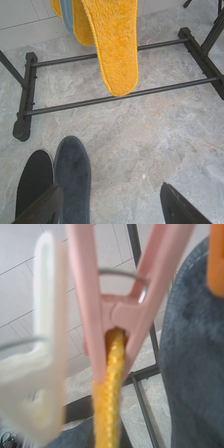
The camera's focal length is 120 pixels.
What forward advance puts the fingertips level with the black insole located at 34,178 (metres)? A rough figure will do. Answer: 0.12 meters.
How much left-right adjustment before the fingers are lined up with the black insole located at 34,178 (metres)? A rough figure will do. Answer: Left by 0.17 meters.
